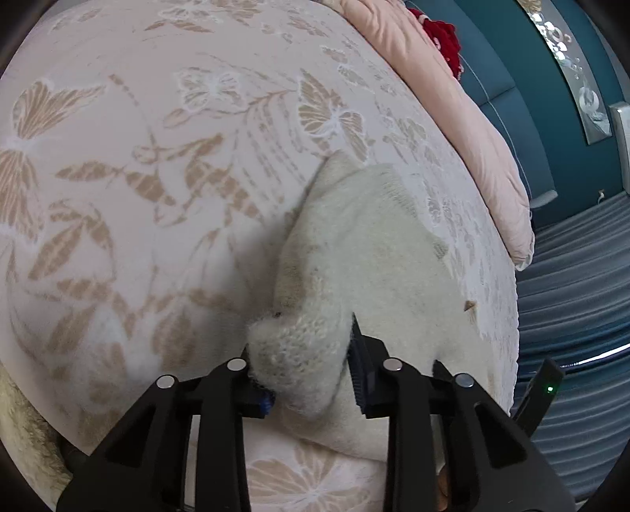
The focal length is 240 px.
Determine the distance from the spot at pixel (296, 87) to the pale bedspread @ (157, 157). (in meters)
0.189
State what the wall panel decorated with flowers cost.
The photo can't show what the panel cost, so I can't tell.
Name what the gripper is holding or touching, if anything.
a fuzzy off-white knitted fabric item
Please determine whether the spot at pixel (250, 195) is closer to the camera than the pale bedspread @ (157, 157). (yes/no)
no
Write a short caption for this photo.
A black gripper reaches for a fuzzy, cream-coloured knit on a bed with a butterfly-and-leaf patterned cover.
